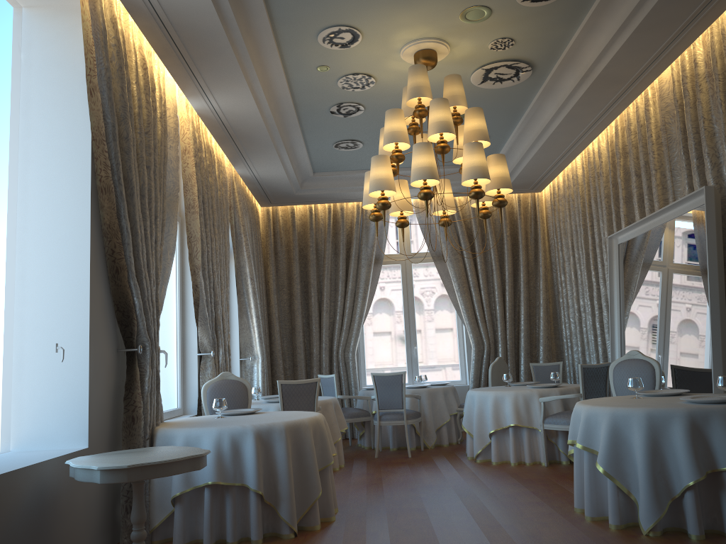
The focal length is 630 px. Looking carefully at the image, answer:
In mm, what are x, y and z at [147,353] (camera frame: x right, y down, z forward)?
(-1696, 640, 4956)

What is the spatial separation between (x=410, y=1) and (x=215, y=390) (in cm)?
413

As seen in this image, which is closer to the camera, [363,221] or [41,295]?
[41,295]

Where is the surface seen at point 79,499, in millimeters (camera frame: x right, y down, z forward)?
(-1869, 1496, 4139)

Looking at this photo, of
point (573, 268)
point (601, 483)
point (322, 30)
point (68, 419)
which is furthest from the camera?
point (573, 268)

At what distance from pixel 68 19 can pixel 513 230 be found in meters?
8.19

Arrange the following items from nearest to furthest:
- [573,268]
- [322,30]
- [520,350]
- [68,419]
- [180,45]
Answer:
[68,419] < [180,45] < [322,30] < [573,268] < [520,350]

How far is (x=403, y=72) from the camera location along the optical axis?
678 centimetres

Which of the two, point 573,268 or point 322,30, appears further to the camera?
point 573,268

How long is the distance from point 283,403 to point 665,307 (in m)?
4.03

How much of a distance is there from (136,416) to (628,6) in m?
5.31

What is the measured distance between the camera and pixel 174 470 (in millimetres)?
3566

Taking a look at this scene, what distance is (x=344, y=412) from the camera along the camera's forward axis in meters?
9.03

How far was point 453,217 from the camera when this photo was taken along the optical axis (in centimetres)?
1124

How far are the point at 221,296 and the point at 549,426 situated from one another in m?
4.08

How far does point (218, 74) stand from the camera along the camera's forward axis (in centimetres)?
605

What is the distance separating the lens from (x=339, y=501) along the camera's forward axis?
577 centimetres

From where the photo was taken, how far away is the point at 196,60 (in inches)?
226

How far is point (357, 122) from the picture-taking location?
813cm

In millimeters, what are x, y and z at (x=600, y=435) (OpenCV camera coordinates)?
(1750, 1206, 4638)

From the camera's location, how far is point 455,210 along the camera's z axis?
260 inches

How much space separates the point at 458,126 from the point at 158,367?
3.70m
